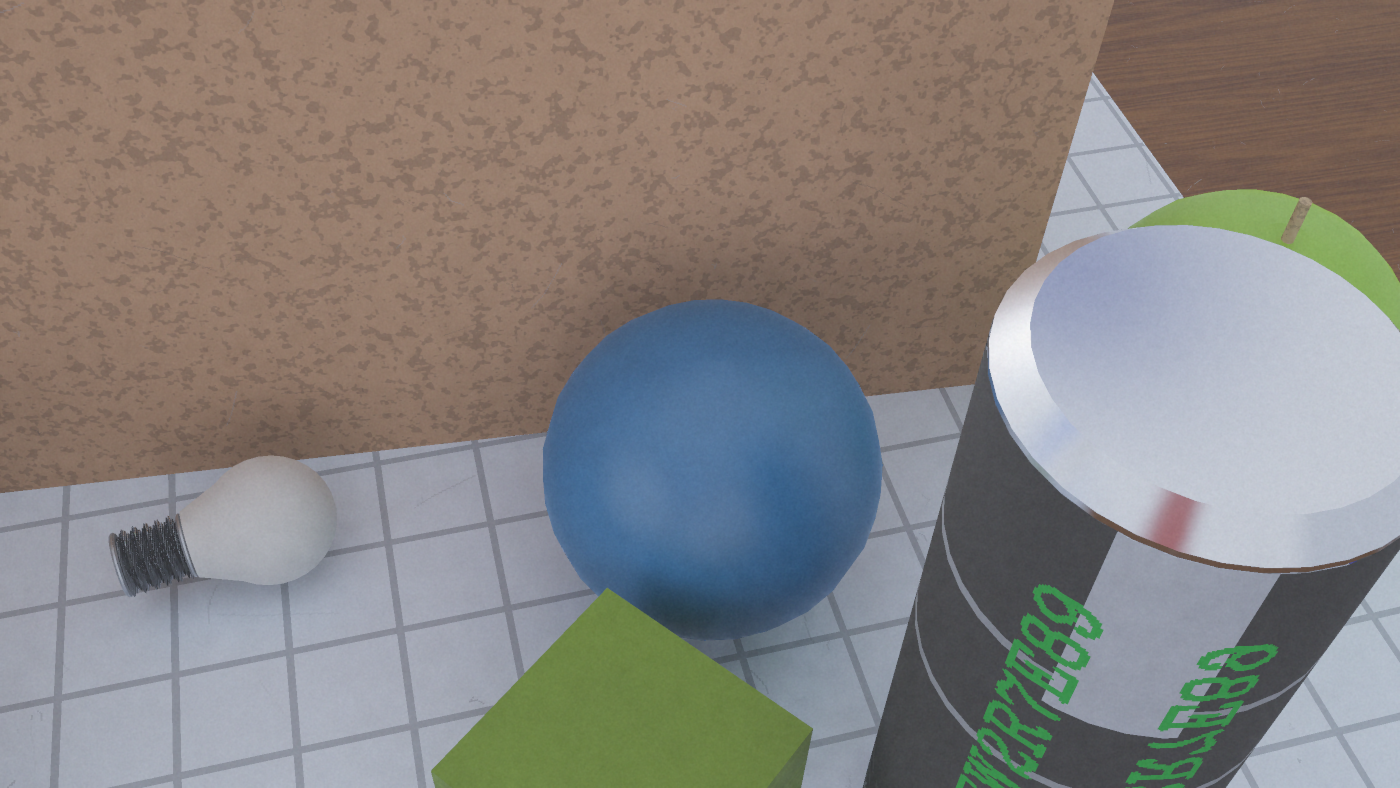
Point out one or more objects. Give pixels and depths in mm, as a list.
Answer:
- ball (713, 468): 241 mm

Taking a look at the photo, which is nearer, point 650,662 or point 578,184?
point 650,662

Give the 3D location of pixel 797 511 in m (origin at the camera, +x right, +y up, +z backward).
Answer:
(0.017, -0.021, -0.245)

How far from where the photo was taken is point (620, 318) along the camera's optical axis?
29.7cm

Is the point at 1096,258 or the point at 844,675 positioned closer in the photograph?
the point at 1096,258

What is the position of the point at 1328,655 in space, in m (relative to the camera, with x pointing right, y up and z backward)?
(0.131, -0.055, -0.290)

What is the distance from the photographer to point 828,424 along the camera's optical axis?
0.250 metres

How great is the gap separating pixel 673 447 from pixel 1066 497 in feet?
0.329

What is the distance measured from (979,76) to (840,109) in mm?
27

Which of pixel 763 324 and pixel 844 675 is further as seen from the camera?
pixel 844 675

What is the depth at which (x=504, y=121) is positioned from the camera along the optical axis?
0.253 metres

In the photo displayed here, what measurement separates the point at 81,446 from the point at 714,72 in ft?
0.523

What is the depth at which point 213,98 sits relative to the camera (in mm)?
239

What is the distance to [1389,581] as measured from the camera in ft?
0.992

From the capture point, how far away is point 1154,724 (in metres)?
0.172

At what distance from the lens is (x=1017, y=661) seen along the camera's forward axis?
17.6 cm

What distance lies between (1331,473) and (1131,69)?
1.807 metres

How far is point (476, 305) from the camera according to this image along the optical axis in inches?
11.30
